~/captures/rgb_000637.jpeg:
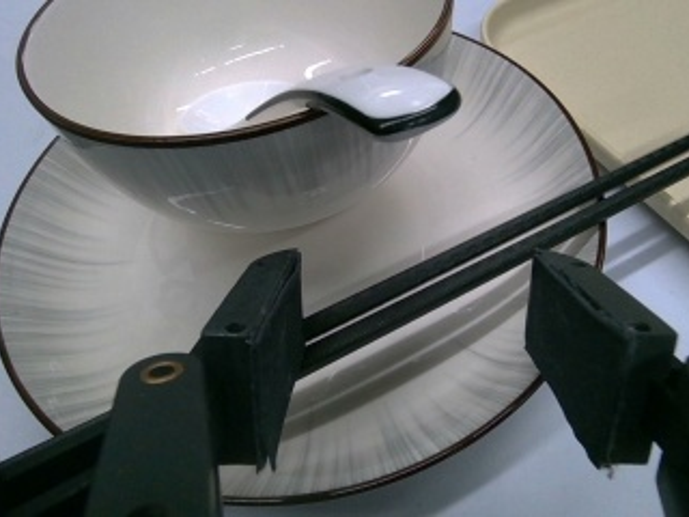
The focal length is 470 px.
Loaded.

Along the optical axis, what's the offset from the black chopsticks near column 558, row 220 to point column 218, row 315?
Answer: -2.0 in.
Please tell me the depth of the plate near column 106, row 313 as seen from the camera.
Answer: 6.0 in.
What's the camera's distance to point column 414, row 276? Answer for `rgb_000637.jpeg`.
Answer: 4.4 in.
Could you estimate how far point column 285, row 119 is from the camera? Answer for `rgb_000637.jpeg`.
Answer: 3.8 in.
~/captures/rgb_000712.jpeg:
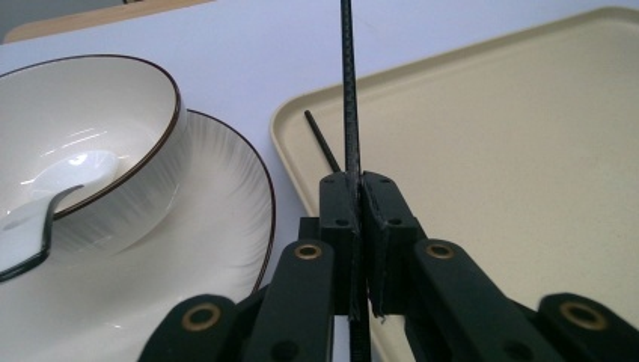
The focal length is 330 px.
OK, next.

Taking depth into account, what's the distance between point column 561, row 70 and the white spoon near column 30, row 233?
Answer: 13.9 in.
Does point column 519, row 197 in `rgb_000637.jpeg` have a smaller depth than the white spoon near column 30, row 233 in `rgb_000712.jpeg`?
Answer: No.
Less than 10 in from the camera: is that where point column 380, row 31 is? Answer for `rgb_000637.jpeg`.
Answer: Yes.
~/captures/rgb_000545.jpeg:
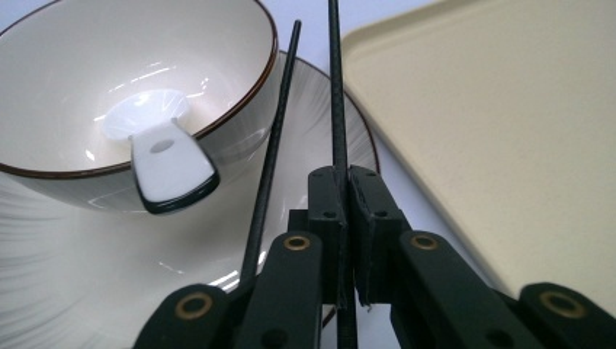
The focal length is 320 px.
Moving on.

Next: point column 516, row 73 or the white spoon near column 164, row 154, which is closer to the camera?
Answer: The white spoon near column 164, row 154.
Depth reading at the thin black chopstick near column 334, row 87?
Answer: 4.8 in.
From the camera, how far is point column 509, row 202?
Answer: 6.3 in.
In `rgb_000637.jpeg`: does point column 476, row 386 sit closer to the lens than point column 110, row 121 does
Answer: Yes.
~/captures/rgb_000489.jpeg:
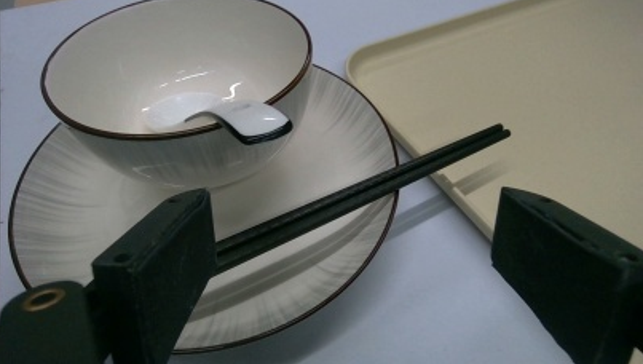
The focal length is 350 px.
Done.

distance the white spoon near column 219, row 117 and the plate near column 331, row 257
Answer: 3.3 in.
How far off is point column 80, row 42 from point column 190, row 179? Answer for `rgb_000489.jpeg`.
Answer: 3.5 in.
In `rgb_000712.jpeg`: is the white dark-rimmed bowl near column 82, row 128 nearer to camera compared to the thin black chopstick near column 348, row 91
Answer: No.
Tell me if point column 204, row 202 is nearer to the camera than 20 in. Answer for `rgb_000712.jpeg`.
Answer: Yes.
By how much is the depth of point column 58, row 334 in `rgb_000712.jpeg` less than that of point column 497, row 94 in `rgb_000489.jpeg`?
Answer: 3.9 in.
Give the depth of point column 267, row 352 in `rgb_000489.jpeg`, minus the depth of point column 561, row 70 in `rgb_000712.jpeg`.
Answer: -4.9 in.
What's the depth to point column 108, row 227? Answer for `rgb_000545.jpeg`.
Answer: 6.1 in.
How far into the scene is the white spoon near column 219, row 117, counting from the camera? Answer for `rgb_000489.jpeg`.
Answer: 4.4 in.
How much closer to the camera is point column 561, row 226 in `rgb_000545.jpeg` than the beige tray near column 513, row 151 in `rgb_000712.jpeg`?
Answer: 2.6 in.
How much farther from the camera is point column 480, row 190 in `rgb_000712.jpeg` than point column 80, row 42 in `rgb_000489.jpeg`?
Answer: 1.5 in.
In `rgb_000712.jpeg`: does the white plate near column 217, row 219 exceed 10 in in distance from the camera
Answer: No.
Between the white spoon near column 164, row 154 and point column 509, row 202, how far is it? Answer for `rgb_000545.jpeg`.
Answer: 6.3 in.
